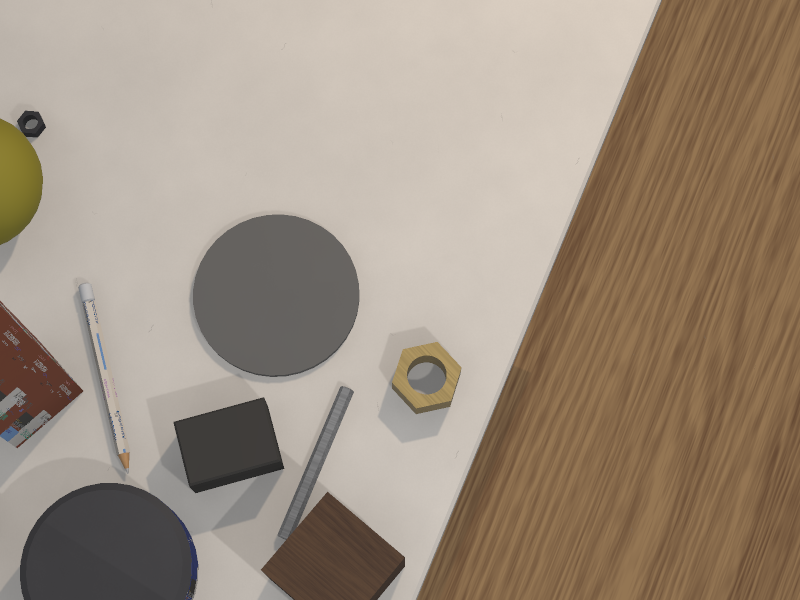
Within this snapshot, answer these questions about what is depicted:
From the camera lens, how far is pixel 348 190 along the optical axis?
0.870 metres

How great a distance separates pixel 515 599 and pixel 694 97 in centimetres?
55.2

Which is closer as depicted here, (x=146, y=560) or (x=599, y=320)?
(x=146, y=560)

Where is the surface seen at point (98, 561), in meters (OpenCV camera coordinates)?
(-0.148, 0.129, 0.785)

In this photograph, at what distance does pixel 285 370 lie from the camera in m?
0.840

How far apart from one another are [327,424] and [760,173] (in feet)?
3.052

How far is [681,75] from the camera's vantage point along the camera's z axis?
1670mm

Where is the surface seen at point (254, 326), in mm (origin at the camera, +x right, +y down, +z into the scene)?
(-77, 14, 846)

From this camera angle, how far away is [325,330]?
2.775 ft

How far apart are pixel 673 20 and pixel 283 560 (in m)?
1.066

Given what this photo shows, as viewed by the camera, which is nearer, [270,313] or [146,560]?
[146,560]

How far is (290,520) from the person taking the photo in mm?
818

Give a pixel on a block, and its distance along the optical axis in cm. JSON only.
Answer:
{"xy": [228, 445], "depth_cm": 80.6}

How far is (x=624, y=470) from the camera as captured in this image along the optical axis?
156.5 cm

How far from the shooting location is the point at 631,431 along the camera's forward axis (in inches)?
62.00

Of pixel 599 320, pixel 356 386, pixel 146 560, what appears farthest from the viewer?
pixel 599 320

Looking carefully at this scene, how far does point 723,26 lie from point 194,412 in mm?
1019

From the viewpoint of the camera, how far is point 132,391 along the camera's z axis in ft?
2.762
